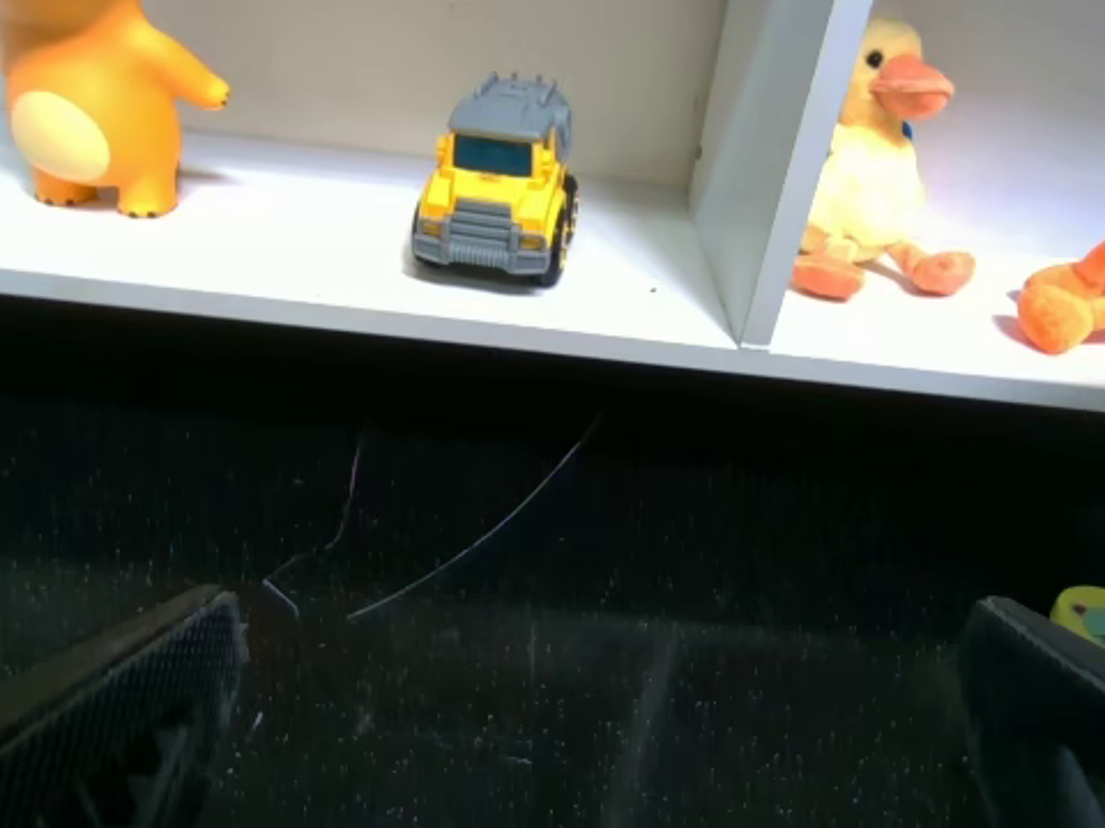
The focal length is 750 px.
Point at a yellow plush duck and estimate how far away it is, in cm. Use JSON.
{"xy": [871, 192], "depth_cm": 34.4}
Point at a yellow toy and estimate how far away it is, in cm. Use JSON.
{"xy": [97, 70], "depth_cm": 30.1}
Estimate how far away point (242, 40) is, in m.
0.417
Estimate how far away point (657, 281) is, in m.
0.344
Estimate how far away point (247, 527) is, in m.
0.316
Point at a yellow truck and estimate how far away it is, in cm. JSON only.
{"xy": [496, 205], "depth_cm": 28.9}
